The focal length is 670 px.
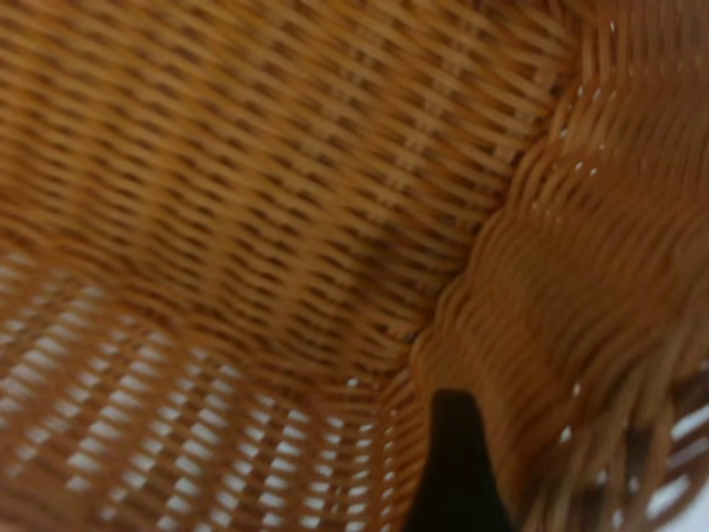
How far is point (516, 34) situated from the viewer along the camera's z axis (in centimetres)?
18.2

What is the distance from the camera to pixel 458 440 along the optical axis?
4.14 inches

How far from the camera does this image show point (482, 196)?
0.196m

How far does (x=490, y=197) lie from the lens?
19.6cm

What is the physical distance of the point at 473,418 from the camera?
0.112m

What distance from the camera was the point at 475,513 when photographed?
0.087 meters

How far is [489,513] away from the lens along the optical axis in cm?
8.7

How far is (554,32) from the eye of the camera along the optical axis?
0.591ft
